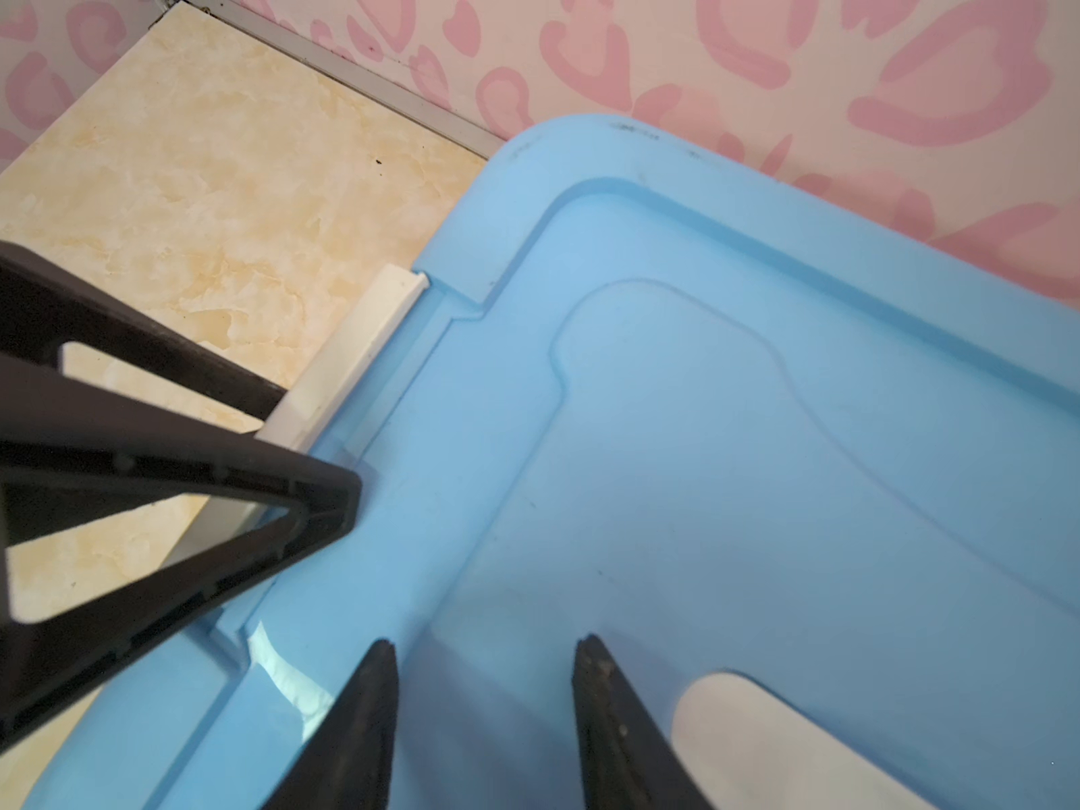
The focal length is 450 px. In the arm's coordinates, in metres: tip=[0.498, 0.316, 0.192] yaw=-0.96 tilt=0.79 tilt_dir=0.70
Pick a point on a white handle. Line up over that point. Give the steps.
White handle: at (768, 736)
Going straight down, the gripper lands at: (477, 661)
Error right in the image ~ 0.057 m
Error up in the image ~ -0.012 m
Image right, in the arm's axes = (cos(yaw), sin(yaw)) = (cos(-0.96), sin(-0.96)) = (0.574, -0.819)
Image up, in the arm's axes = (-sin(yaw), cos(yaw)) = (0.819, 0.574)
Move = error right * image right + error up * image up = 0.057 * (0.574, -0.819) + (-0.012) * (0.819, 0.574) = (0.023, -0.054) m
New position = tip + move = (0.498, 0.316) + (0.023, -0.054) = (0.521, 0.262) m
Length of the move = sqrt(0.023**2 + (-0.054)**2) = 0.059 m
Lined up before moving (within 0.02 m)? 0.059 >= 0.02, so no
